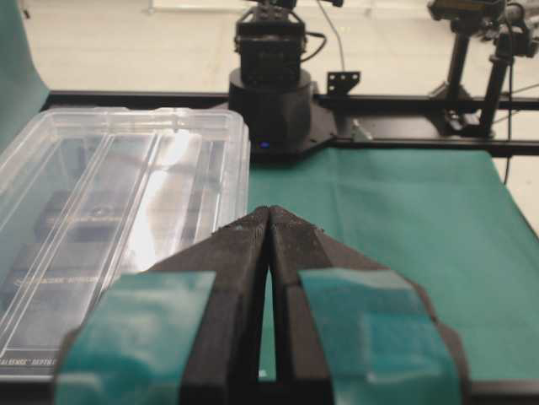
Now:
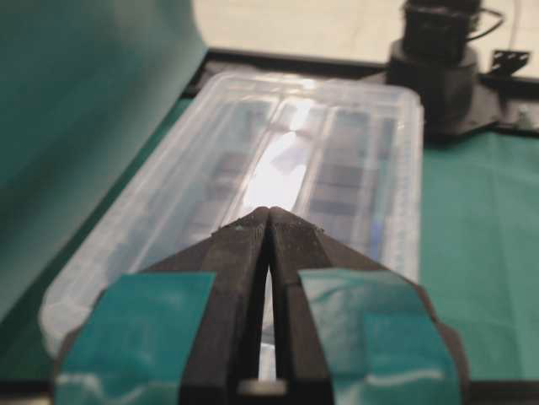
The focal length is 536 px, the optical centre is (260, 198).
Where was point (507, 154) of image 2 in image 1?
[346, 166]
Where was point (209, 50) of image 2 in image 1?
[50, 93]
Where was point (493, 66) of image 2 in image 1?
[329, 87]
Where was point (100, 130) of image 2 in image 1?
out of view
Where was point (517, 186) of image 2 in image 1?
[357, 195]
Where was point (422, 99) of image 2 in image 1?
[262, 122]
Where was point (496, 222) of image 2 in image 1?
[339, 230]
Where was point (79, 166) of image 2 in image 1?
out of view
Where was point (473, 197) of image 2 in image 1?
[318, 209]
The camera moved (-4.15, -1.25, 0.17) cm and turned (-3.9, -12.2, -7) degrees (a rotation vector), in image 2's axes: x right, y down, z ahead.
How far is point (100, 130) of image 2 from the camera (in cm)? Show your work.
In image 1: out of view, so can't triangulate
Depth ~ 59.7 cm
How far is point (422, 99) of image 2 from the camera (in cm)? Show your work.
In image 1: (262, 122)
Lens distortion: small
Corrected for the turn = (262, 122) rotated by (3.9, 12.2, 7) degrees = (391, 90)
Disparity in x = 391 - 422 = -31 px
Pixels from centre = 391 - 260 = 131 px
Depth = (focal length * move right - pixels from centre * move ahead) / disparity = (536 * (-4.15) - 131 * 0.17) / (-31) = (-2224.4 - 22.27) / (-31) = -2246.67 / (-31) = 72.5 cm
